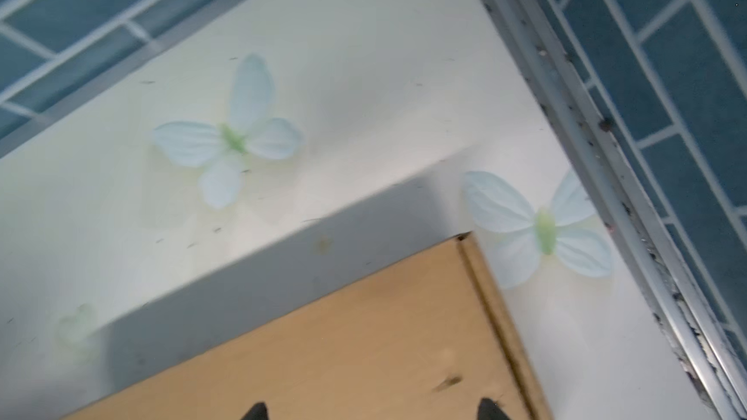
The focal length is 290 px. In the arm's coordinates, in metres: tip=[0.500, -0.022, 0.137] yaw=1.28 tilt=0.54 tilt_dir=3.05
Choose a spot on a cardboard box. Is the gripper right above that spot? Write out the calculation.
Cardboard box: pixel (372, 371)
Spot straight below the gripper: (381, 353)
Error right in the image ≈ -0.006 m
Error up in the image ≈ -0.009 m
Image right, in the arm's axes = (cos(yaw), sin(yaw)) = (cos(1.28), sin(1.28)) = (0.287, 0.958)
Image up, in the arm's axes = (-sin(yaw), cos(yaw)) = (-0.958, 0.287)
Move = error right × image right + error up × image up = -0.006 × (0.287, 0.958) + (-0.009) × (-0.958, 0.287) = (0.007, -0.008) m
Target = tip + move = (0.500, -0.022) + (0.007, -0.008) = (0.507, -0.030) m
Distance to move = √(0.007² + (-0.008)²) = 0.011 m
Lined up (within 0.02 m)? 0.011 < 0.02, so yes
